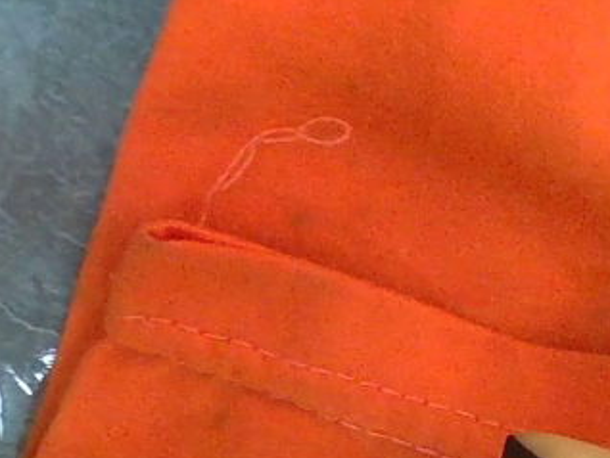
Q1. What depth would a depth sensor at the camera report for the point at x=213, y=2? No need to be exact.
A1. 9 cm

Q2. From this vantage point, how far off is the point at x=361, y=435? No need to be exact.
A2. 11 cm

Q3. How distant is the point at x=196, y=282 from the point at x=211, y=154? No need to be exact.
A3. 2 cm

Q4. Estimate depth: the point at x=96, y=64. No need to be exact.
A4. 9 cm

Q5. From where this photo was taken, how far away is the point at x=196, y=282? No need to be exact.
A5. 10 cm

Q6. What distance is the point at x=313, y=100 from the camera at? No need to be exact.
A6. 10 cm

